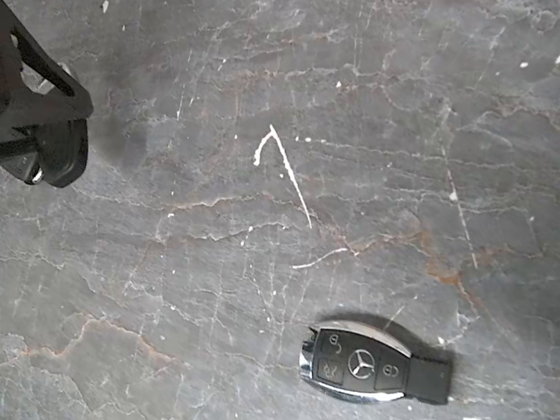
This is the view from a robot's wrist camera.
1. The car key @ (359, 364): how long?
[A] 10 centimeters
[B] 7 centimeters
B
